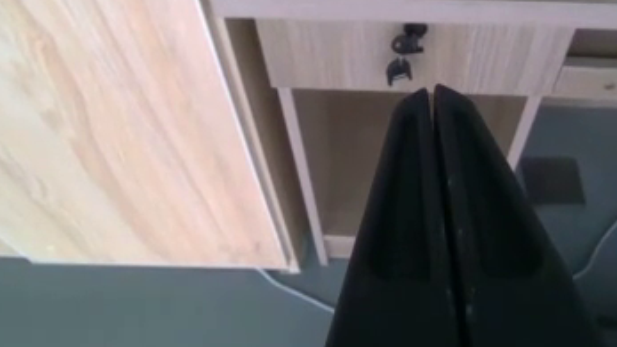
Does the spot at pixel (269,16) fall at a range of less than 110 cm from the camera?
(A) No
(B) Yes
(B)
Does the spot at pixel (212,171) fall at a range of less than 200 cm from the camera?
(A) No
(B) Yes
(B)
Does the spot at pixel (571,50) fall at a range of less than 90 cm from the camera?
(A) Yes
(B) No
(A)
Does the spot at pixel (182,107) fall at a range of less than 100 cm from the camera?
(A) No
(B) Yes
(B)
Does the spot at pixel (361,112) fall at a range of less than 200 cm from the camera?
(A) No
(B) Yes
(B)
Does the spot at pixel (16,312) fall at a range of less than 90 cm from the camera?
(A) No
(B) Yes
(A)
